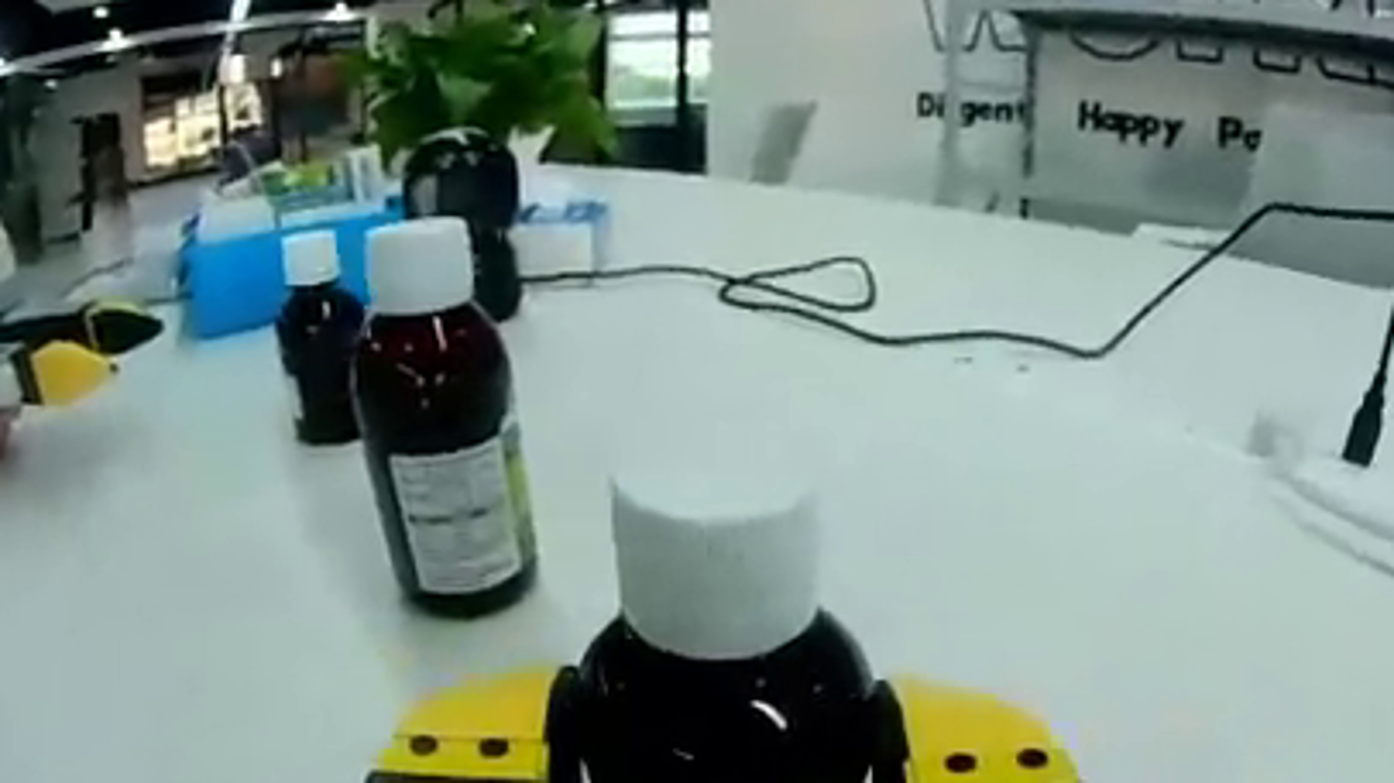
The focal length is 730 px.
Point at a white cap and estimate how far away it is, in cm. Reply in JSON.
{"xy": [715, 540], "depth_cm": 8.4}
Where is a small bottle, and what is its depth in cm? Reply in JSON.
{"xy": [321, 324], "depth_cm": 29.6}
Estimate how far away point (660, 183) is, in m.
1.347
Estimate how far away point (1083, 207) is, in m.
2.350
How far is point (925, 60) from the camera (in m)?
2.695
